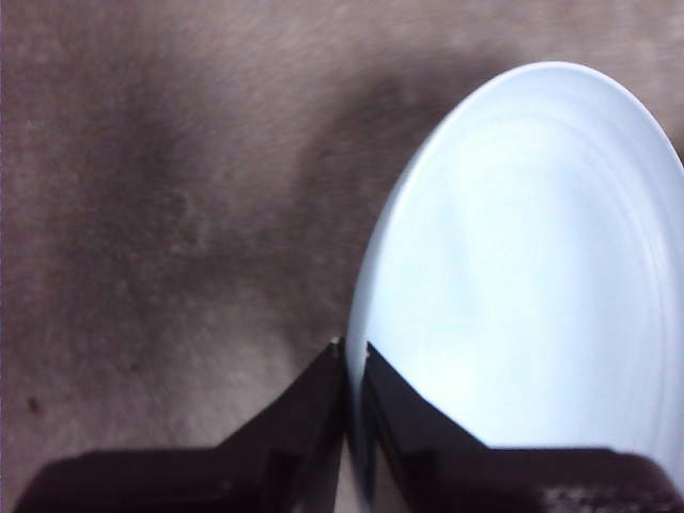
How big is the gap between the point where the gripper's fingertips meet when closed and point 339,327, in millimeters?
50

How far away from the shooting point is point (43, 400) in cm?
14.7

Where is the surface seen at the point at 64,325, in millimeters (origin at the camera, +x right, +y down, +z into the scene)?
(-88, 21, 151)

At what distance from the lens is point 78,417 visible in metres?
0.150

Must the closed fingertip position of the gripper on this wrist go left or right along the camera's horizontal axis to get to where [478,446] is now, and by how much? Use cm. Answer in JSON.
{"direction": "right", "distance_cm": 2.0}

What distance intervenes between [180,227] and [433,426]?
116 mm

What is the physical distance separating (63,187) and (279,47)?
0.303ft

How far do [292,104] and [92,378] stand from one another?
0.118m

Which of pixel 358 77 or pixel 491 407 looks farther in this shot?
pixel 358 77

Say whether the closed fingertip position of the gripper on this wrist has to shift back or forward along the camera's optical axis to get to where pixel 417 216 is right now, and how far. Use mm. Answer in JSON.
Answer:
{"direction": "forward", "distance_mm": 21}

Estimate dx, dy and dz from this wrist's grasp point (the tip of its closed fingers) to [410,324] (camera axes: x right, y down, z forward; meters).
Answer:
(0.019, -0.006, 0.020)

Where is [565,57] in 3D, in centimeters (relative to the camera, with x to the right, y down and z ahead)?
(11.1, -10.3, 25.2)

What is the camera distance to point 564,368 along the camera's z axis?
20.0 cm

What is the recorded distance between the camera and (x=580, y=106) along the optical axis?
182 millimetres

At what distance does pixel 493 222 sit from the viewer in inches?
6.98

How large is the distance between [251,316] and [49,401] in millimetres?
65

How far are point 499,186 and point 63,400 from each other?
0.160 meters

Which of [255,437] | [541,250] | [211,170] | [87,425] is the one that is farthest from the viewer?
[541,250]

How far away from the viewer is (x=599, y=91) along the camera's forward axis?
0.180m

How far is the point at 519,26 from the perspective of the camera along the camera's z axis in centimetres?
24.0

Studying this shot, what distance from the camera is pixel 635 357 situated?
218 mm

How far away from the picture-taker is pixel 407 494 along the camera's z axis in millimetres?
70

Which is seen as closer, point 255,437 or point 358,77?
point 255,437

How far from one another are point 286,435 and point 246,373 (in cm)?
9.0

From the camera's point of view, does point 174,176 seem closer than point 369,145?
Yes

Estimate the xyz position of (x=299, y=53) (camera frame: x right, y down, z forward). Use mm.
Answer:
(-20, -79, 190)

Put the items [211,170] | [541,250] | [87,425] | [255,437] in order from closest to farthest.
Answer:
1. [255,437]
2. [87,425]
3. [211,170]
4. [541,250]
